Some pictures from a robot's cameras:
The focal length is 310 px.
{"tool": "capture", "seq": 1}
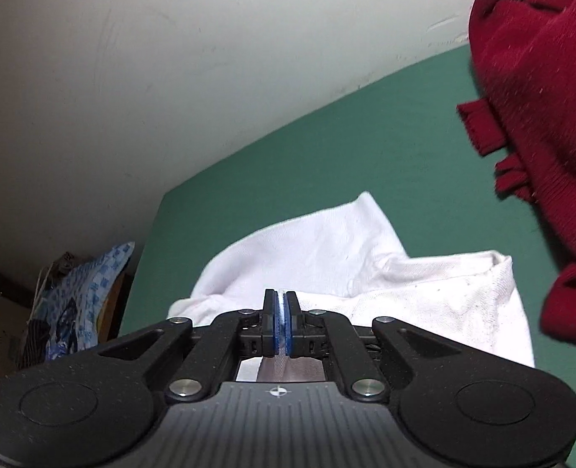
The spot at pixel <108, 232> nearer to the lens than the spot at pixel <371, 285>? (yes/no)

No

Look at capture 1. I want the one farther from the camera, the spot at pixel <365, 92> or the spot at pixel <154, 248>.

spot at pixel <154, 248>

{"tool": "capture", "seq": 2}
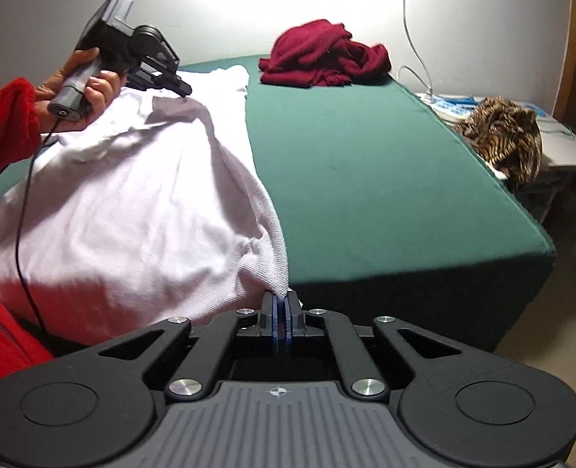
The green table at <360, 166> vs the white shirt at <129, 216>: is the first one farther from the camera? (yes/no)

Yes

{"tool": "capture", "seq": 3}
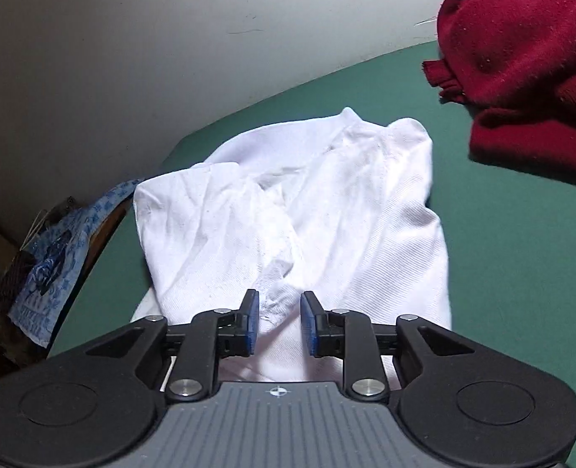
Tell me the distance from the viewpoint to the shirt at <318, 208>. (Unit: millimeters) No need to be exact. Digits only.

226

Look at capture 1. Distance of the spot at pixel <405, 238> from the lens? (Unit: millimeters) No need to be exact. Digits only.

234

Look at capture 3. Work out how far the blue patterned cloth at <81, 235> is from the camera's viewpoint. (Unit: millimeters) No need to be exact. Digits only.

546

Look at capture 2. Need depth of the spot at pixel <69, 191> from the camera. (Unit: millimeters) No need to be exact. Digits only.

315

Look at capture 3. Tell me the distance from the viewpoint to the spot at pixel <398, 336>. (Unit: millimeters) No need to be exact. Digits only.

87

